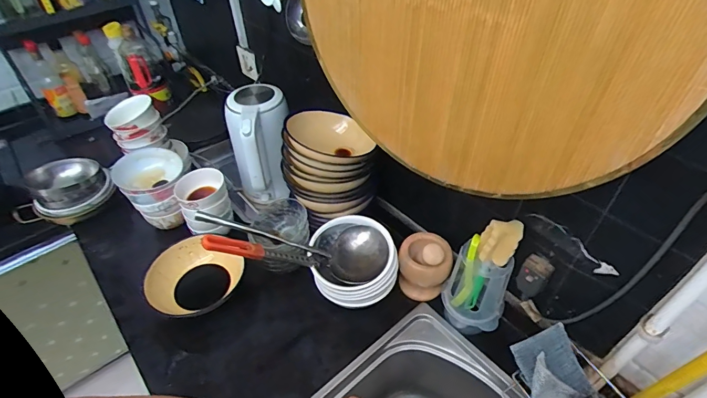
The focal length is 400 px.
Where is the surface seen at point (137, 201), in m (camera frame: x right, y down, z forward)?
(-0.462, 0.006, 0.851)

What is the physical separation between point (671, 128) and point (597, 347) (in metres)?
0.435

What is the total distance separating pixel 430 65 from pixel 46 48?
1.164 m

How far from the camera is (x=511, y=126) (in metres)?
0.455

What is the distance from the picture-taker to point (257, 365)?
0.742 metres

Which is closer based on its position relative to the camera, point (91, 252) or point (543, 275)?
point (543, 275)

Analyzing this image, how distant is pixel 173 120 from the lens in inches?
45.60

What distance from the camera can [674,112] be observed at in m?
0.354

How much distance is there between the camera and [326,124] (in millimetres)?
817

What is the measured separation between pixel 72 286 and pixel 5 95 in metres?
0.614

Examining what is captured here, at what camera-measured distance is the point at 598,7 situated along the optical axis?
13.48 inches

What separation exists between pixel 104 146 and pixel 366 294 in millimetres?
965

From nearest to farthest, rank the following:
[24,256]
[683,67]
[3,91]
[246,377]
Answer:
[683,67] → [246,377] → [24,256] → [3,91]

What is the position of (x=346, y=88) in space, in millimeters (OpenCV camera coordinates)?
(-10, -158, 572)

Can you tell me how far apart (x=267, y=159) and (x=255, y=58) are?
0.395 meters

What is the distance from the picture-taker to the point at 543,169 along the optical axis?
46.6cm

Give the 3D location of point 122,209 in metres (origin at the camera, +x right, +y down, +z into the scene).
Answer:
(-0.556, 0.025, 0.957)

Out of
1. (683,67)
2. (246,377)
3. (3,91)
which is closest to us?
(683,67)

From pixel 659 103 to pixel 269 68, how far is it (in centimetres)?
82.3

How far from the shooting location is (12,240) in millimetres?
934

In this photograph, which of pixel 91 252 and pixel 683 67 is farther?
pixel 91 252

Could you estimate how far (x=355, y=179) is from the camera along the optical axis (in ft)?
2.561

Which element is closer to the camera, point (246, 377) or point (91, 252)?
point (246, 377)
